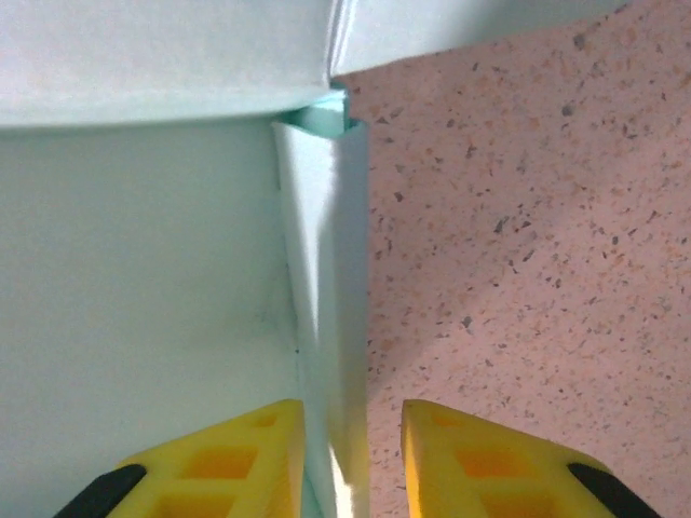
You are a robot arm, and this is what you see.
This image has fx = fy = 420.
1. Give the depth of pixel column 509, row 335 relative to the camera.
14.2 cm
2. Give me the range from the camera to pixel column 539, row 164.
12.1 cm
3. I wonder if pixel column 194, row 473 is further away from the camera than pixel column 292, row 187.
No
